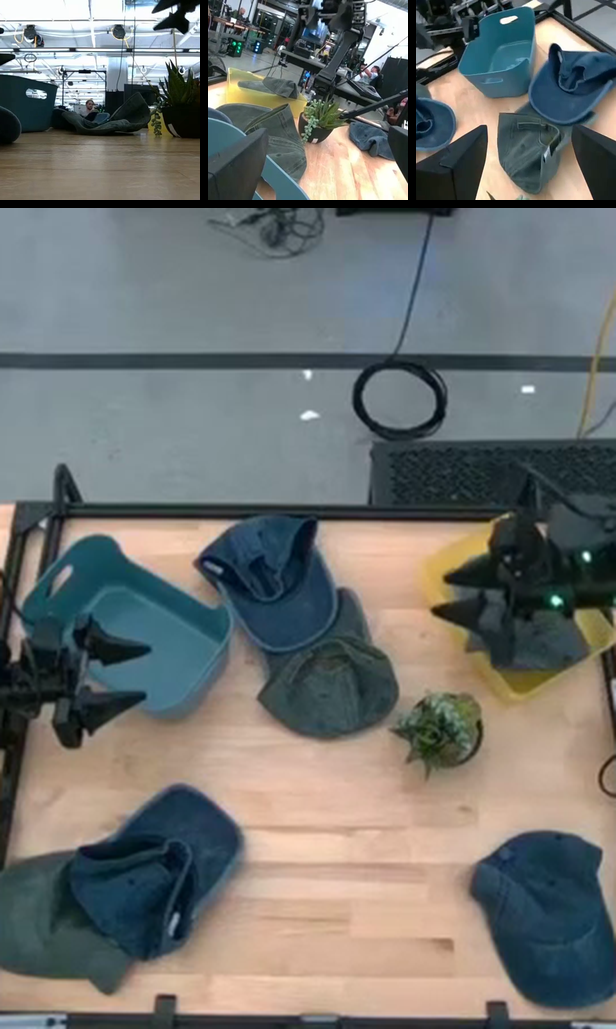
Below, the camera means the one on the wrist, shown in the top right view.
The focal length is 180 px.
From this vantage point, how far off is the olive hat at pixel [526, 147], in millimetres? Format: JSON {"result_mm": 386}
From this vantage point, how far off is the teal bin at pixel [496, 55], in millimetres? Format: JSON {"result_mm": 640}
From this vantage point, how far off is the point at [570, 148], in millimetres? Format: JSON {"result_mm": 378}
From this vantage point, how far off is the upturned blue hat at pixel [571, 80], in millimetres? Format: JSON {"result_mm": 459}
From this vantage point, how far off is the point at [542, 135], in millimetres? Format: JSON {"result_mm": 399}
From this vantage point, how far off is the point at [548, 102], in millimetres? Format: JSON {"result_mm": 436}
